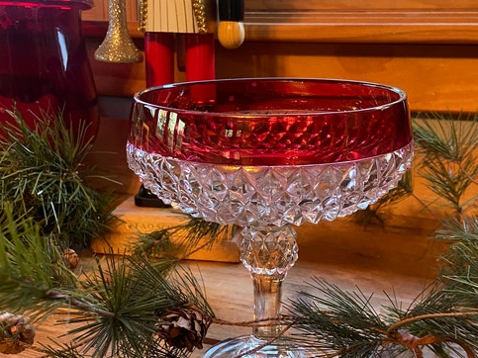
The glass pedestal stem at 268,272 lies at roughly 22.5 in from the camera.
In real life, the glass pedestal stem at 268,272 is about 2.7 in long.
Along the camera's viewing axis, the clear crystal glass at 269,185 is 19.3 in out.
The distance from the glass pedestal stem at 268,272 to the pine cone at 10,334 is 6.4 in.
